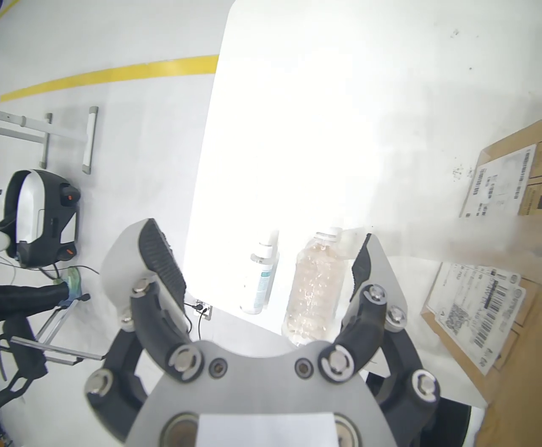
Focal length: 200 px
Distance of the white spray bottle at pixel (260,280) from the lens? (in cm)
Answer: 32.1
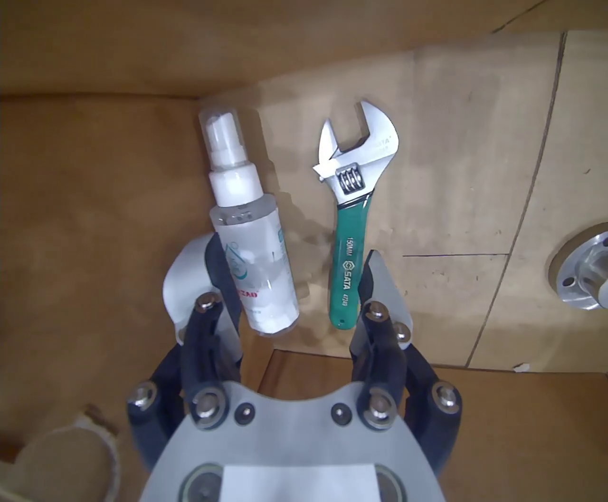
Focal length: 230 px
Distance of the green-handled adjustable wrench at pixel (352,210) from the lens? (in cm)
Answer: 14.2
